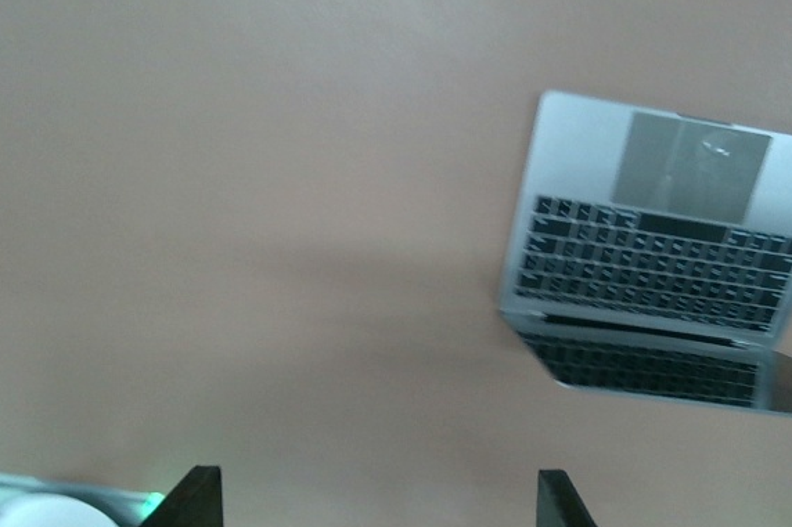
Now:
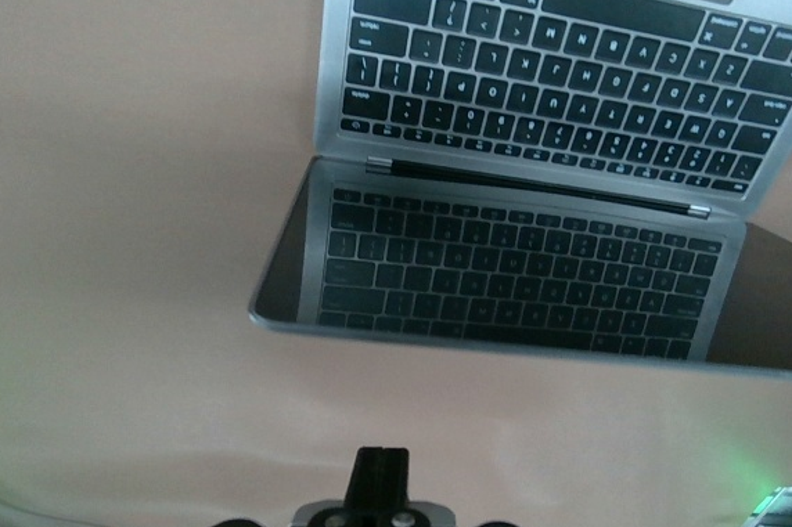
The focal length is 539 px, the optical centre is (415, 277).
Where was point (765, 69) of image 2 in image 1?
[768, 258]
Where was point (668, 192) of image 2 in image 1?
[716, 332]
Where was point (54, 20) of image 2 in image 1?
[362, 238]
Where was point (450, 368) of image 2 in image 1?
[572, 460]
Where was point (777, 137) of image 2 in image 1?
[783, 296]
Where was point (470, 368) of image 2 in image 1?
[586, 460]
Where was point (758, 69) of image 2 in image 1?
[764, 258]
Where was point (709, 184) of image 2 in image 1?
[743, 326]
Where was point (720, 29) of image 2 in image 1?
[738, 237]
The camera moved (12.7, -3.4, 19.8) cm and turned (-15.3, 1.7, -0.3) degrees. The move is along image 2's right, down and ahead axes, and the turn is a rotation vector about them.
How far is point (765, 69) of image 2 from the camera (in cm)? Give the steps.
In image 1: (768, 258)
Lens distortion: small
With the camera's turn undone = (768, 258) rotated by (15.3, -1.7, 0.3) degrees = (761, 113)
Parallax in y = 113 - 69 = 44 px
Pixels from centre = 113 - 277 = -164 px
Depth = (focal length * move down - pixels from centre * move ahead) / parallax = (539 * (-3.4) - (-164) * 19.8) / 44 = (-1832.6 - (-3247.2)) / 44 = 1414.6 / 44 = 32.1 cm
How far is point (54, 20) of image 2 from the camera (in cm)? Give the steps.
In image 1: (362, 238)
Lens distortion: small
With the camera's turn undone = (362, 238) rotated by (15.3, -1.7, 0.3) degrees = (343, 86)
Parallax in x = 343 - 54 = 289 px
Pixels from centre = 343 - 415 = -72 px
Depth = (focal length * move right - pixels from centre * move ahead) / parallax = (539 * 12.7 - (-72) * 19.8) / 289 = (6845.3 - (-1425.6)) / 289 = 8270.9 / 289 = 28.6 cm
